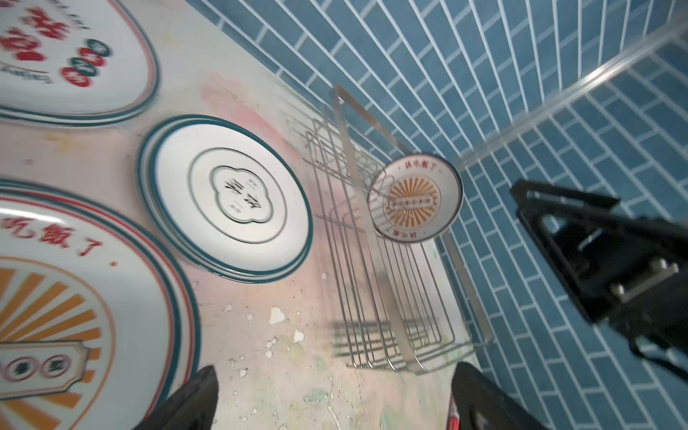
From the jaws, how far left or right is the flat sunburst plate at [74, 297] in mm? 171 mm left.
What's the camera depth reading for the flat sunburst plate at [74, 297] in mm? 159 mm.
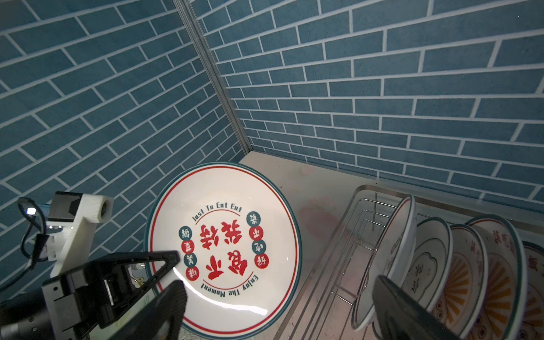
From the jaws, how far left or right is the racked plates at [468, 265] in mm? 238 mm right.
What's the camera depth reading for the racked plates at [468, 265] in mm? 235 mm.
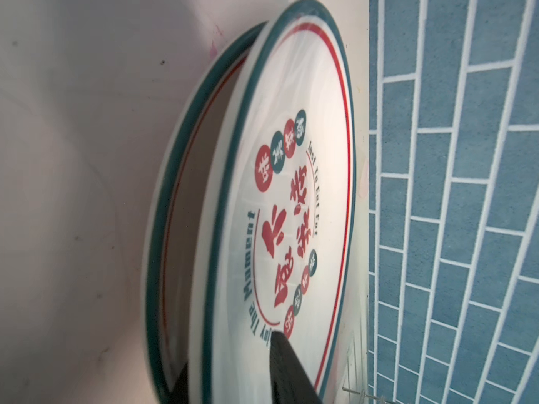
From the jaws, how far left or right is the top plate at [297, 202] in mm? 38 mm right.
What's the camera depth reading for the top plate at [297, 202] in mm? 165 mm.
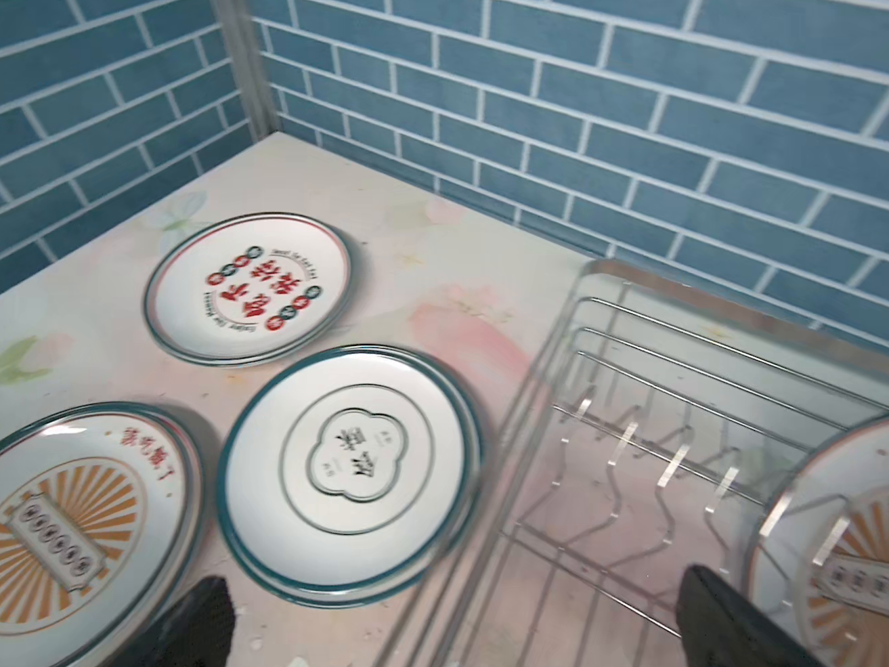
From the jaws, how far left or right is the quatrefoil plate at [350, 463] in mm? 72 mm left.
What's the camera depth reading for the quatrefoil plate at [350, 463] in mm? 353 mm.
